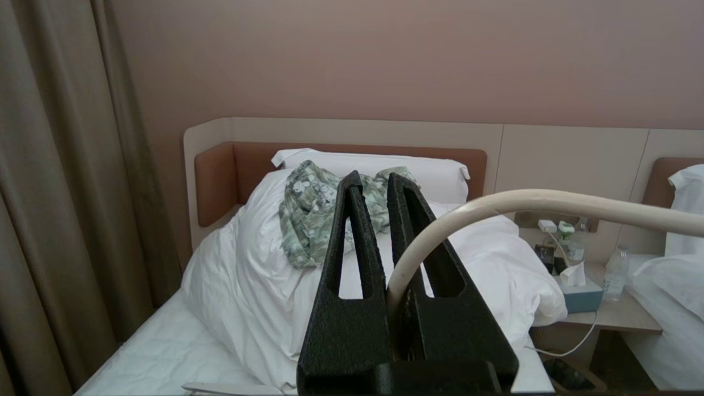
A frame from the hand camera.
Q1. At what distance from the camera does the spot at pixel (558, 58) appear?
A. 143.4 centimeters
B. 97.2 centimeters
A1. A

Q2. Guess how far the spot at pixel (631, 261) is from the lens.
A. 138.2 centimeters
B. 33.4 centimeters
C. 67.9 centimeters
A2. A

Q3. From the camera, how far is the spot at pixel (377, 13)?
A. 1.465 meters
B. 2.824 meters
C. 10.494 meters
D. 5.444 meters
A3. A

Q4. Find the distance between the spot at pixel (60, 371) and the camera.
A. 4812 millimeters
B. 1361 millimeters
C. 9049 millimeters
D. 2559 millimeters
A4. B

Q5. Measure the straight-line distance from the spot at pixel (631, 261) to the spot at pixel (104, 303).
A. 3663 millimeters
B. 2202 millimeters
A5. B

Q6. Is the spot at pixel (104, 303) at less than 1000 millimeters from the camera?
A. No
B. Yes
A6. A

